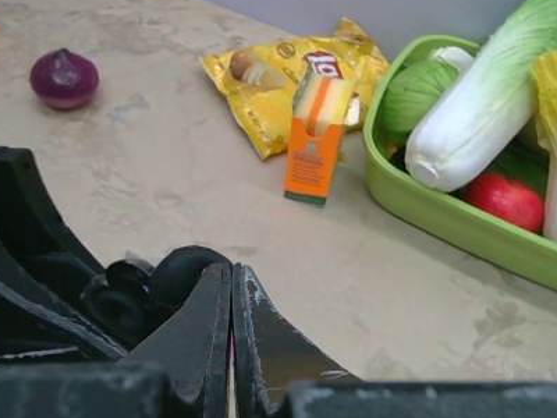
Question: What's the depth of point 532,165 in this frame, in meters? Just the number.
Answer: 0.608

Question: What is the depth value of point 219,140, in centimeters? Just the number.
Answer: 63.9

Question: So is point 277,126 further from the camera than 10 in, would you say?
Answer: yep

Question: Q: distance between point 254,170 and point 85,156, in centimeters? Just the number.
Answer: 18.8

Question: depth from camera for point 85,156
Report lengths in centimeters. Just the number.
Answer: 59.1

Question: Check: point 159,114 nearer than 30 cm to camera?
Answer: nope

